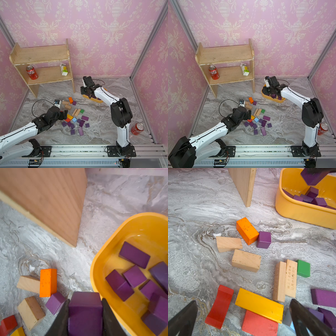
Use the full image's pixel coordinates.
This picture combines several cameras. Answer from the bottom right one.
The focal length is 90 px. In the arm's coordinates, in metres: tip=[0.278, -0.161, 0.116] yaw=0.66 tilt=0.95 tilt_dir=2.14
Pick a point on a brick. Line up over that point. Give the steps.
Brick: at (314, 177)
Going straight down, the gripper lands at: (238, 303)
Error right in the image ≈ 0.124 m
Error up in the image ≈ 0.184 m
Image right, in the arm's axes = (cos(yaw), sin(yaw)) = (cos(0.66), sin(0.66)) = (0.790, 0.613)
Image up, in the arm's axes = (-sin(yaw), cos(yaw)) = (-0.613, 0.790)
Move = error right × image right + error up × image up = 0.124 × (0.790, 0.613) + 0.184 × (-0.613, 0.790) = (-0.015, 0.221) m
Goal = tip + move = (0.278, -0.161) + (-0.015, 0.221) = (0.263, 0.060) m
Length of the move = √((-0.015)² + 0.221²) = 0.222 m
Lined up before the move (within 0.02 m)? 0.222 ≥ 0.02, so no
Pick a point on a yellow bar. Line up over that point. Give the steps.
Yellow bar: at (259, 305)
Going straight down, the gripper lands at: (238, 303)
Error right in the image ≈ 0.040 m
Error up in the image ≈ -0.004 m
Image right, in the arm's axes = (cos(yaw), sin(yaw)) = (cos(0.66), sin(0.66)) = (0.790, 0.613)
Image up, in the arm's axes = (-sin(yaw), cos(yaw)) = (-0.613, 0.790)
Move = error right × image right + error up × image up = 0.040 × (0.790, 0.613) + (-0.004) × (-0.613, 0.790) = (0.034, 0.021) m
Goal = tip + move = (0.278, -0.161) + (0.034, 0.021) = (0.312, -0.140) m
Length of the move = √(0.034² + 0.021²) = 0.040 m
Lined up before the move (within 0.02 m)? 0.040 ≥ 0.02, so no
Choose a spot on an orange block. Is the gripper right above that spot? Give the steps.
Orange block: at (247, 230)
Going straight down, the gripper lands at: (238, 303)
Error right in the image ≈ 0.019 m
Error up in the image ≈ 0.147 m
Image right, in the arm's axes = (cos(yaw), sin(yaw)) = (cos(0.66), sin(0.66)) = (0.790, 0.613)
Image up, in the arm's axes = (-sin(yaw), cos(yaw)) = (-0.613, 0.790)
Move = error right × image right + error up × image up = 0.019 × (0.790, 0.613) + 0.147 × (-0.613, 0.790) = (-0.075, 0.128) m
Goal = tip + move = (0.278, -0.161) + (-0.075, 0.128) = (0.203, -0.033) m
Length of the move = √((-0.075)² + 0.128²) = 0.148 m
Lined up (within 0.02 m)? 0.148 ≥ 0.02, so no
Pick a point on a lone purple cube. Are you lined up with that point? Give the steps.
Lone purple cube: at (263, 239)
Going straight down, the gripper lands at: (238, 303)
Error right in the image ≈ 0.057 m
Error up in the image ≈ 0.124 m
Image right, in the arm's axes = (cos(yaw), sin(yaw)) = (cos(0.66), sin(0.66)) = (0.790, 0.613)
Image up, in the arm's axes = (-sin(yaw), cos(yaw)) = (-0.613, 0.790)
Move = error right × image right + error up × image up = 0.057 × (0.790, 0.613) + 0.124 × (-0.613, 0.790) = (-0.031, 0.133) m
Goal = tip + move = (0.278, -0.161) + (-0.031, 0.133) = (0.247, -0.028) m
Length of the move = √((-0.031)² + 0.133²) = 0.137 m
Lined up (within 0.02 m)? 0.137 ≥ 0.02, so no
